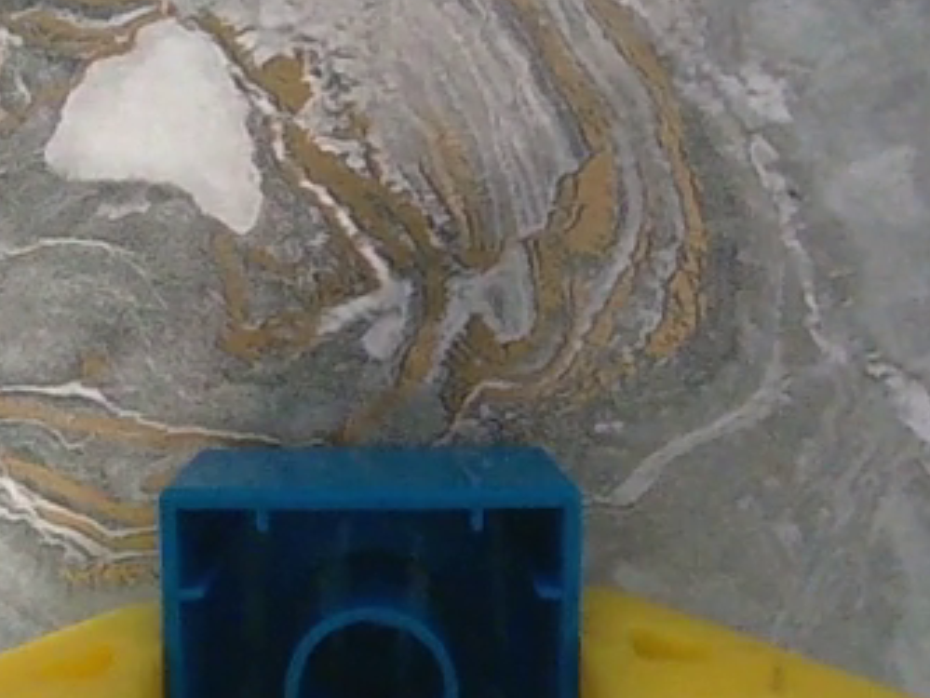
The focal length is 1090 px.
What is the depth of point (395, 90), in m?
0.10
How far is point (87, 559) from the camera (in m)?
0.10
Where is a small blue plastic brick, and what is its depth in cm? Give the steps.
Location: (370, 604)
Edges: (166, 678), (576, 678)
Apparent size = 576 - 166 = 410 px
Real size ≈ 3.1 cm
Distance from the camera = focal length * real size / apparent size = 1090 * 3.1 / 410 = 8.2 cm
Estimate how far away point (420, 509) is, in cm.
8.2
